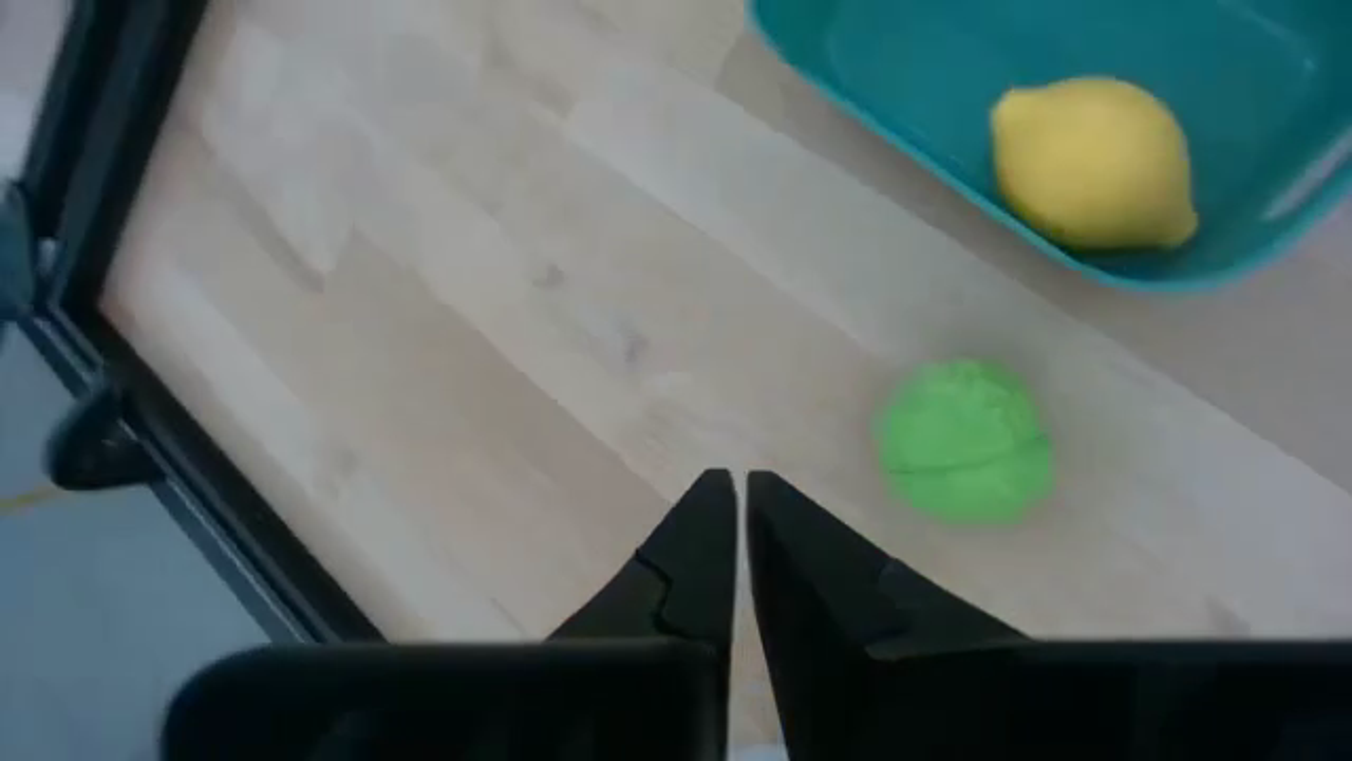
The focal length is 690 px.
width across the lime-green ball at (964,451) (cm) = 4.7
